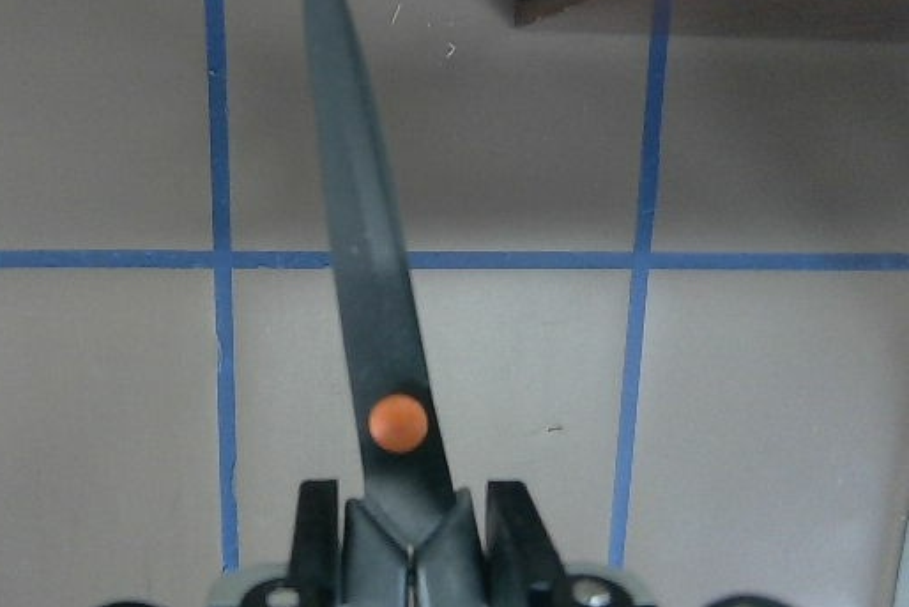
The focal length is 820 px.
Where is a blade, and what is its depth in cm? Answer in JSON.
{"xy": [407, 485], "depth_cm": 14.1}
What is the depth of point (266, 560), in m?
0.49
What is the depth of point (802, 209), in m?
0.47
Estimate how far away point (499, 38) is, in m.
0.44
